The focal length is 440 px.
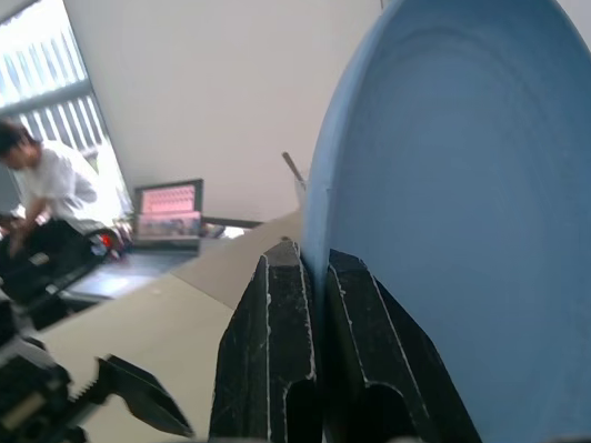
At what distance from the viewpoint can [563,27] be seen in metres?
0.164

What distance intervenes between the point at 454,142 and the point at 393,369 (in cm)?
10.7

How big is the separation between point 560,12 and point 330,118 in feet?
0.408

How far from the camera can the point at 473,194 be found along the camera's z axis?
15.7 centimetres

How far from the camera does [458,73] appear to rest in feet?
0.482

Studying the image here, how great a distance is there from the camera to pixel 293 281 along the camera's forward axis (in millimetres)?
75

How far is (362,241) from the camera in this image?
119mm

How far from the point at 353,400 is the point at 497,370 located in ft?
0.377

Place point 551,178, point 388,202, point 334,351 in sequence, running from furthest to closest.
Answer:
point 551,178 > point 388,202 > point 334,351

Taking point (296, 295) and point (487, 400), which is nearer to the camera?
point (296, 295)

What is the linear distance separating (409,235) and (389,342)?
0.236ft

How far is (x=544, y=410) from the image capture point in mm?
164

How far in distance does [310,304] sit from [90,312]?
0.716 meters

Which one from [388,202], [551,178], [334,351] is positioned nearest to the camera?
[334,351]

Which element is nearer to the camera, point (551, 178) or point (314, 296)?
point (314, 296)

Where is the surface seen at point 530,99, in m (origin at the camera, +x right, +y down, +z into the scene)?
(0.090, -0.047, 0.171)

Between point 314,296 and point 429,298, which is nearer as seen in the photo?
point 314,296

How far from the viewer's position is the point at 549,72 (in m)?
0.172

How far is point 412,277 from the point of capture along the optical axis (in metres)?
0.132

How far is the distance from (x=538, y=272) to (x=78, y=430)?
8.96 inches

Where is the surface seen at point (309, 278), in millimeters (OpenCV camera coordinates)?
(2, 10, 81)

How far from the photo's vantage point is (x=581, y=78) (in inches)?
7.03

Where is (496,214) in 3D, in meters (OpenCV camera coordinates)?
(0.073, -0.003, 0.164)
